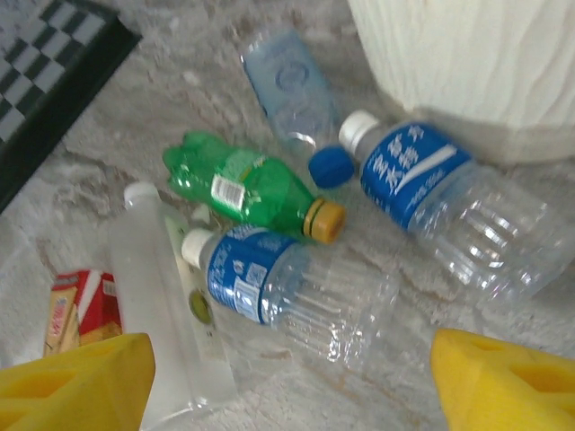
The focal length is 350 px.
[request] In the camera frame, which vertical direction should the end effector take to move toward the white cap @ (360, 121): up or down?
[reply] Up.
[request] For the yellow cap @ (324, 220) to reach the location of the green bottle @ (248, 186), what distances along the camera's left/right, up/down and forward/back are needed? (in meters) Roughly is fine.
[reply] Left 0.05 m / up 0.02 m / forward 0.01 m.
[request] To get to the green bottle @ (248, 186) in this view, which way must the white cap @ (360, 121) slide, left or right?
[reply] Left.
